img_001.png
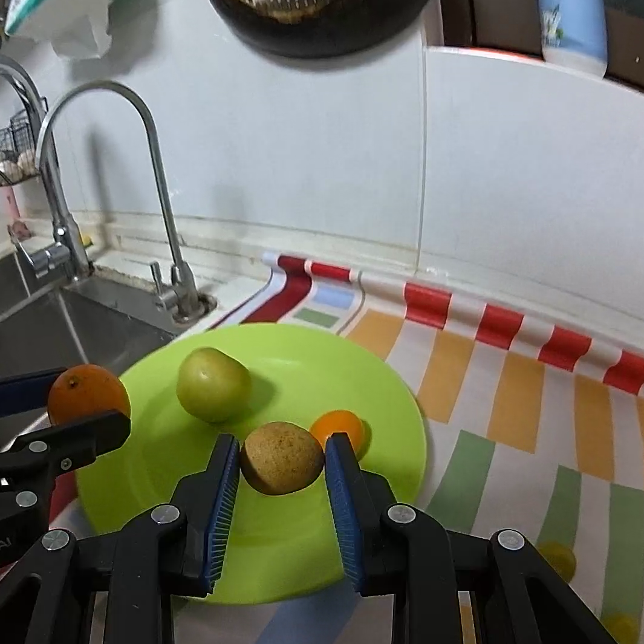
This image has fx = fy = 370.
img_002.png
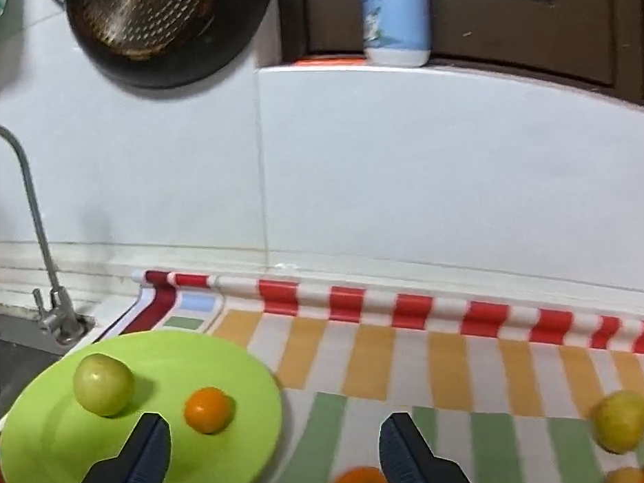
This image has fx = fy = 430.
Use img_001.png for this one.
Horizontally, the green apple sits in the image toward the left.
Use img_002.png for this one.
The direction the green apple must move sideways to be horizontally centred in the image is right.
